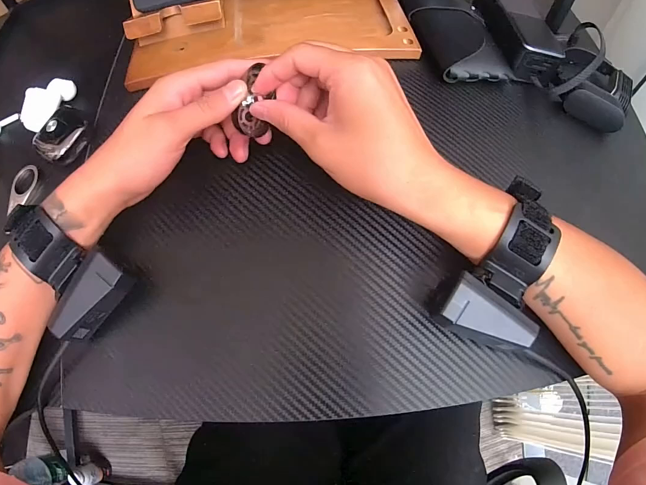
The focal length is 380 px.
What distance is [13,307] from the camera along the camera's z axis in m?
0.18

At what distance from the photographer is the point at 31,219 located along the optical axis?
0.19 meters

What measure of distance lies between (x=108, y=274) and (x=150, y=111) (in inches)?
4.16

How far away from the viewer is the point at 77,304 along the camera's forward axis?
0.659 ft

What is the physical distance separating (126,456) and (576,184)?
1.16 meters

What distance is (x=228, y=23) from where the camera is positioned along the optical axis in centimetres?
31.6

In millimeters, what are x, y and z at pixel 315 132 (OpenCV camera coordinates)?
(-4, -64, 213)

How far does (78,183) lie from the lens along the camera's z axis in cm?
20.5

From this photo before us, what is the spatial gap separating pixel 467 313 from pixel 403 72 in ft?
0.76

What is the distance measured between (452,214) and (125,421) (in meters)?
1.02

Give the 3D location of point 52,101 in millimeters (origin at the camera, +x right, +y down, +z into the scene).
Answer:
(-269, -148, 286)

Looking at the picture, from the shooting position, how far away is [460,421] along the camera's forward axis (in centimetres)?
42.6

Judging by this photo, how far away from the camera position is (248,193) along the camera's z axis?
269 millimetres

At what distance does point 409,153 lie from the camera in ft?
0.67

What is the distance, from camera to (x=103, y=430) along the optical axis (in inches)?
33.21

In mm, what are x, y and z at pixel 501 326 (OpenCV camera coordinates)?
(109, 49, 205)
